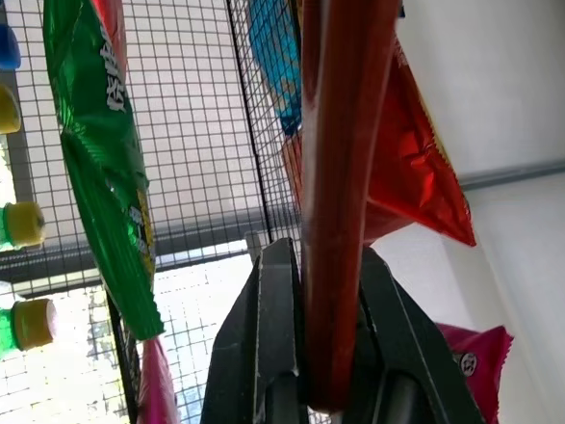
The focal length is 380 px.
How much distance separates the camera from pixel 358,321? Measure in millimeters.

approx. 68 mm

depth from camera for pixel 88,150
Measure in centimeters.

approx. 12.7 cm

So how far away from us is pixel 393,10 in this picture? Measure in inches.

approx. 1.8 in

